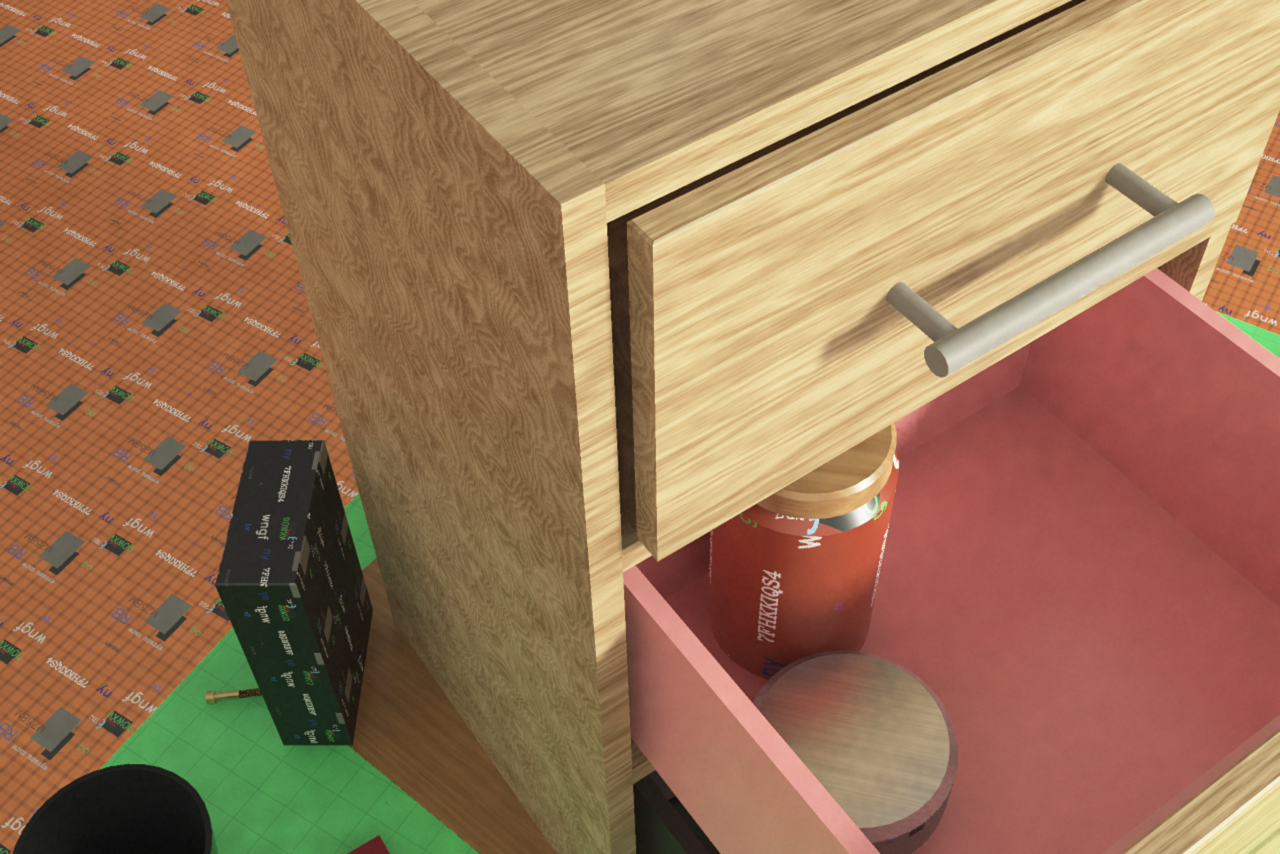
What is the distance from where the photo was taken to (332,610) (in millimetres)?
768

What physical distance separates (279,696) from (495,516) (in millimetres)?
278

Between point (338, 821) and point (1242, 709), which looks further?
point (338, 821)

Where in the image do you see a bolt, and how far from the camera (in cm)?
[230,695], 83.5 cm

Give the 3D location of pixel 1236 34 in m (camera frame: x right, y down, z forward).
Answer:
(0.200, -0.132, 0.489)

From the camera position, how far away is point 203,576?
1780 millimetres

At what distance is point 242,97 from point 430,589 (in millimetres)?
1856

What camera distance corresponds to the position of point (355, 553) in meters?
0.825

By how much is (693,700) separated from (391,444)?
0.666 ft

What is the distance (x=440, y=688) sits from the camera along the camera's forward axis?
0.839 metres

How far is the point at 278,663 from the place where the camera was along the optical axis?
74.9 cm

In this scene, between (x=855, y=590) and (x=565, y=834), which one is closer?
(x=855, y=590)

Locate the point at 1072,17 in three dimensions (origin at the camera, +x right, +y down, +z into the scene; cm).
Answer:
(13.0, -12.3, 43.8)

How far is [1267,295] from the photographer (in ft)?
6.752

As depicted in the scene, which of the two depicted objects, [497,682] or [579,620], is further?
[497,682]

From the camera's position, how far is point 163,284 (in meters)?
2.112

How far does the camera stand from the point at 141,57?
2468 mm

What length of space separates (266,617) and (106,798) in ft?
0.378
